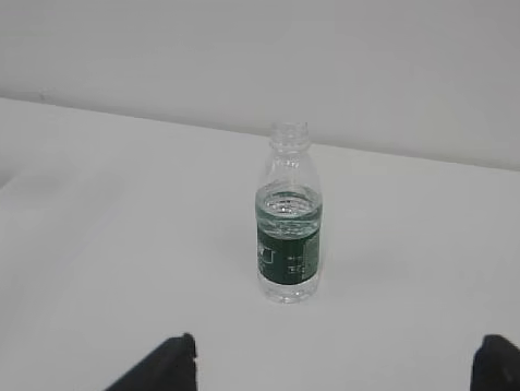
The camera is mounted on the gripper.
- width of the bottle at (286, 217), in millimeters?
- It measures about 58 mm.
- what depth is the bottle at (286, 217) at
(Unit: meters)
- It's roughly 0.455 m from the lens.
